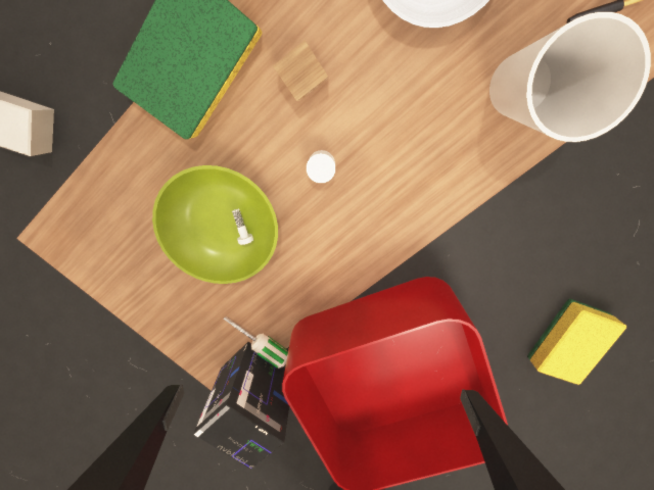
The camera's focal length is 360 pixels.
State how much farther from the camera the screwdriver at pixel column 265, row 346 is than the cylinder at pixel column 321, row 166.
[1] 0.08 m
[2] 0.02 m
[3] 0.03 m
[4] 0.05 m
[1] 0.08 m
Which of the bowl at pixel column 212, row 225 or the cup at pixel column 575, row 78 is the shorter distance from the camera?
[1] the bowl
[2] the cup
[2] the cup
Depth to point column 503, row 140, please.
[1] 0.33 m
[2] 0.55 m
[1] 0.33 m
For this image, determine the depth of point column 130, row 4.
[1] 0.05 m
[2] 0.17 m
[3] 0.30 m
[4] 0.09 m
[3] 0.30 m
Need to know the nearer one: the bolt at pixel column 241, row 229 or point column 387, row 342.
[1] point column 387, row 342
[2] the bolt at pixel column 241, row 229
[2] the bolt at pixel column 241, row 229
What's the depth of the block at pixel column 300, row 70 in this frame?
[1] 0.16 m
[2] 0.29 m
[2] 0.29 m
